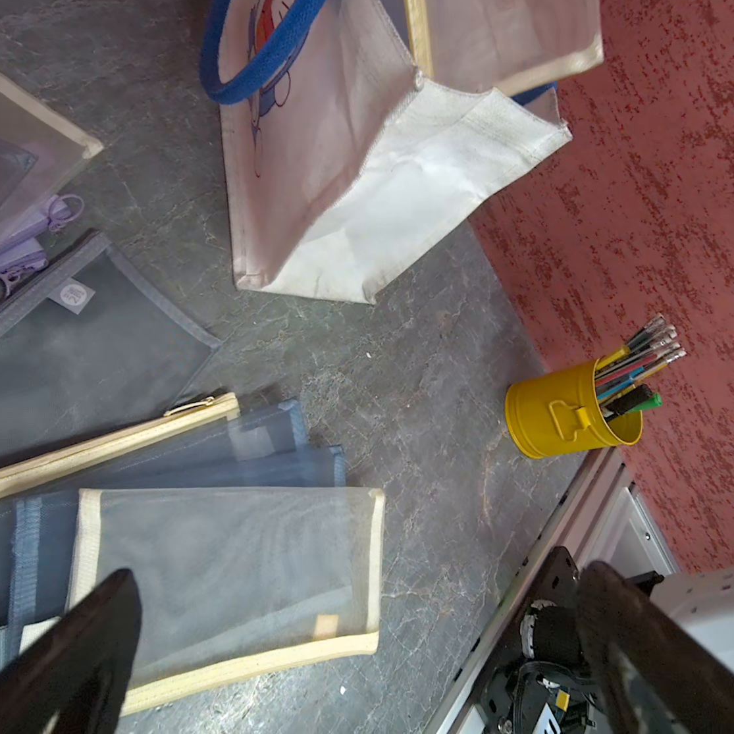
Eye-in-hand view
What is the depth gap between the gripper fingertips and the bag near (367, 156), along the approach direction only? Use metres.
0.211
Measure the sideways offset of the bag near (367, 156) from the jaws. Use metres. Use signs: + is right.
0.004
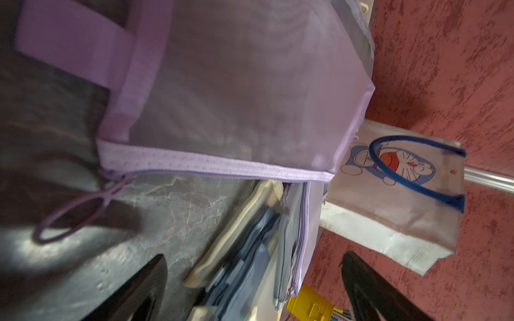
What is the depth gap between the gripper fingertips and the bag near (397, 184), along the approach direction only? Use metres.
0.258
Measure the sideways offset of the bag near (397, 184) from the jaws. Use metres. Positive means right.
0.304
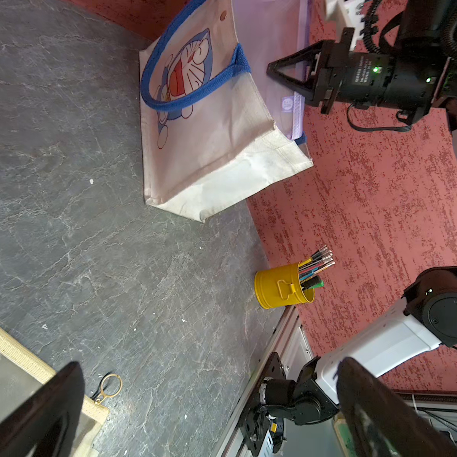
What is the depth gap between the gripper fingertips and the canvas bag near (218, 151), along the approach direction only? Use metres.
0.303
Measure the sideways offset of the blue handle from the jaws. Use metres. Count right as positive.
0.032
